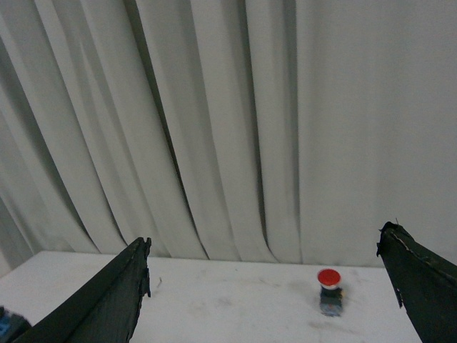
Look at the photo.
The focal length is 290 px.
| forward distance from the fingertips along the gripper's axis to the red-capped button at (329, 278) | 25.2 cm |
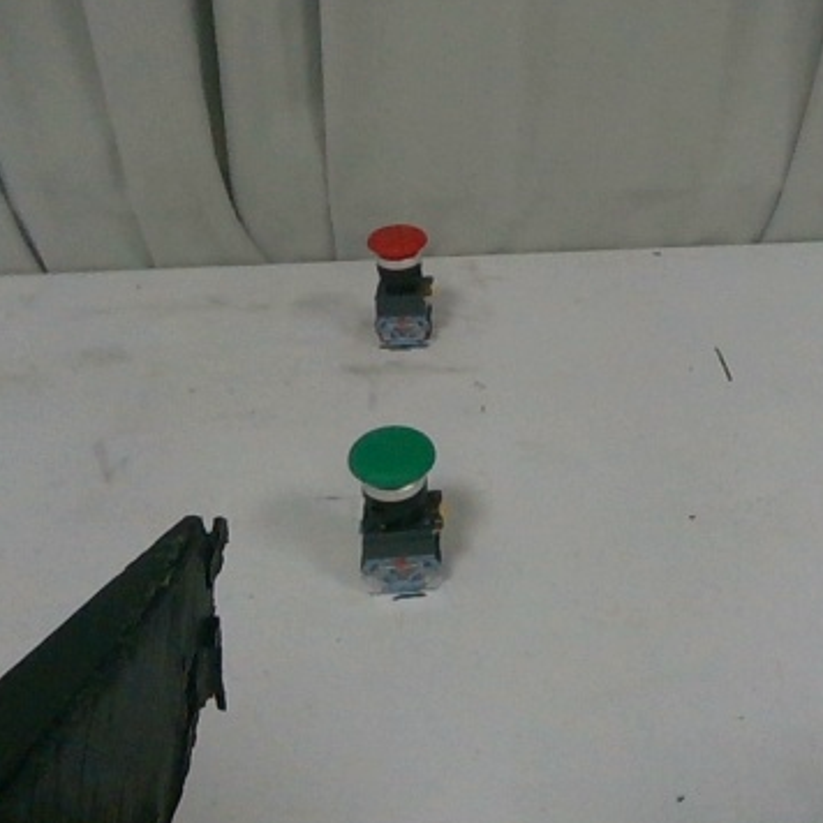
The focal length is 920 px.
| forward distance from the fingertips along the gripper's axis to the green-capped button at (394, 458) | 24.0 cm |
